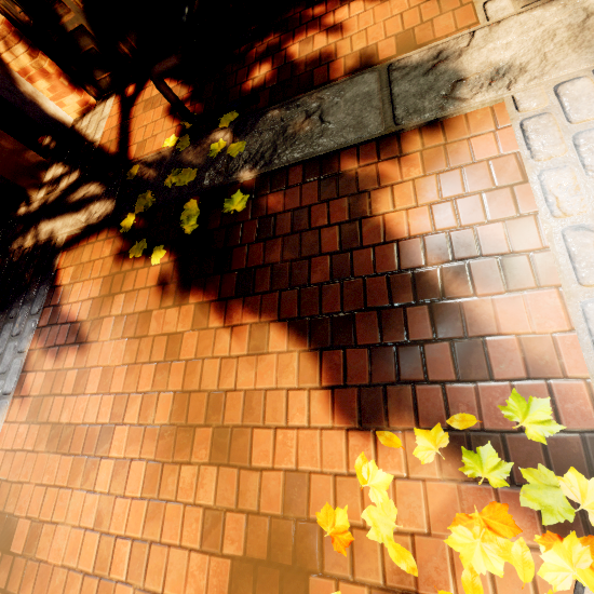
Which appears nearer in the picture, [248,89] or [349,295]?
[349,295]

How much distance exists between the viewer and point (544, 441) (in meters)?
1.32

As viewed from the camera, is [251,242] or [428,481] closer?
[428,481]

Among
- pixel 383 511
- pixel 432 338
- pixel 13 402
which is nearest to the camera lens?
pixel 383 511

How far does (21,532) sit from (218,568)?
1547 millimetres

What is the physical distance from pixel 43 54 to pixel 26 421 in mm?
3826

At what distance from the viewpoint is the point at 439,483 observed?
56.7 inches

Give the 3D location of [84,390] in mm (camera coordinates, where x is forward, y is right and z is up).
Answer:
(2508, -1531, -668)

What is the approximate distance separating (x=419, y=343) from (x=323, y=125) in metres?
1.67

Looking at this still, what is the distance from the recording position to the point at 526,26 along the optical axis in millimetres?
1995

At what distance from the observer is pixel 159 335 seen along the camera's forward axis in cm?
239

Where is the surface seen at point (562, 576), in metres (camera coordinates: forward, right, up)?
(1.18, 0.87, -0.92)

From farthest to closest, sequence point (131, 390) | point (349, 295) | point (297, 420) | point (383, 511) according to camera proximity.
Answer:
point (131, 390)
point (349, 295)
point (297, 420)
point (383, 511)

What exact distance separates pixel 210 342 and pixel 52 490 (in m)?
1.44

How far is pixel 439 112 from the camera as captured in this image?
2.04 m

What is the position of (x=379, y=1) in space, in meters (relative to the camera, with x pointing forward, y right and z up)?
(2.68, 0.66, 2.36)

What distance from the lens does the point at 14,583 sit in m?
2.17

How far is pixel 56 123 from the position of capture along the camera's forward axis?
422 cm

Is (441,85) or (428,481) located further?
(441,85)

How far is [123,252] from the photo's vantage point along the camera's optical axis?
9.54ft

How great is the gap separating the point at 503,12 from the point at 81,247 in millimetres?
3727

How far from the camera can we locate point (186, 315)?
2336mm

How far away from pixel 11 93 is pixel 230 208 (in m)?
3.53
